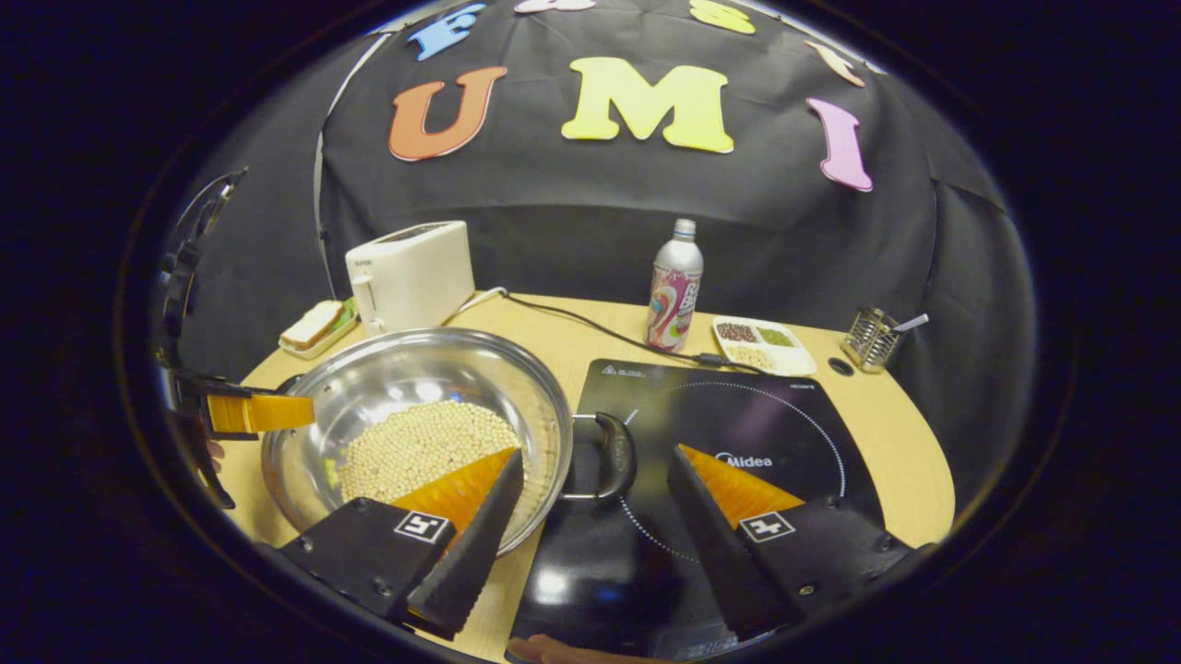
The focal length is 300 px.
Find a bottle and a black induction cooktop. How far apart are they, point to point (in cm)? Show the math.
Bottle: at (674, 288), depth: about 36.1 cm
Black induction cooktop: at (747, 415), depth: about 23.8 cm
Gap across the image: about 15.7 cm
Depth gap = 36.1 - 23.8 = 12.3 cm
Straight-line distance = sqrt(gap across the image^2 + depth gap^2) = sqrt(15.7^2 + 12.3^2) = 19.9 cm
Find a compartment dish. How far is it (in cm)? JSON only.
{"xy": [761, 344], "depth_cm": 41.4}
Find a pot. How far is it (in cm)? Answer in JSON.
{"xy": [415, 378], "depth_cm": 26.9}
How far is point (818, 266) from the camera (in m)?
0.539
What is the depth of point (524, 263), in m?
0.643
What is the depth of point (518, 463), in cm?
13.8
